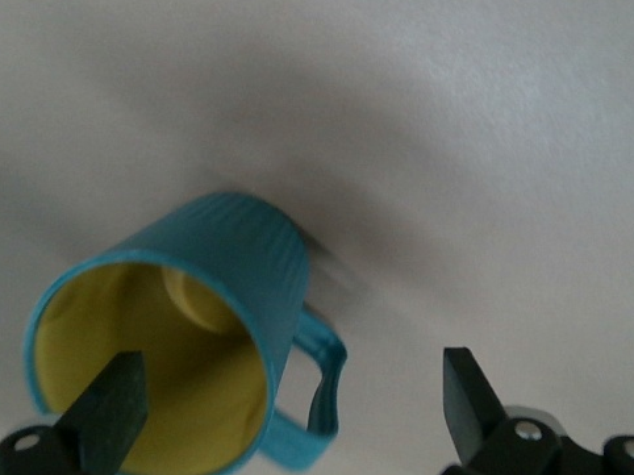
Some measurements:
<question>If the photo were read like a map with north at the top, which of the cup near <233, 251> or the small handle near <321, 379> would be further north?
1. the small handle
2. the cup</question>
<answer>2</answer>
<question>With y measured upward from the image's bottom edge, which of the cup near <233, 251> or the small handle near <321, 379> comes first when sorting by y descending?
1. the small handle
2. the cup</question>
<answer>2</answer>
